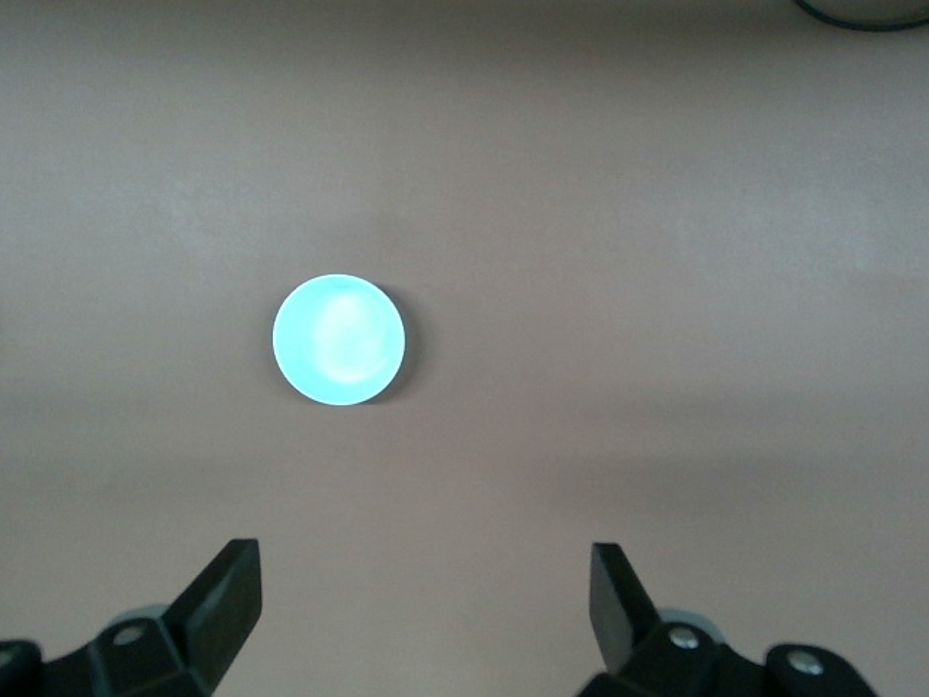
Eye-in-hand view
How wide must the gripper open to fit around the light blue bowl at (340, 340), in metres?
0.121 metres
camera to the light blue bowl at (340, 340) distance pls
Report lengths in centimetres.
54.4 centimetres
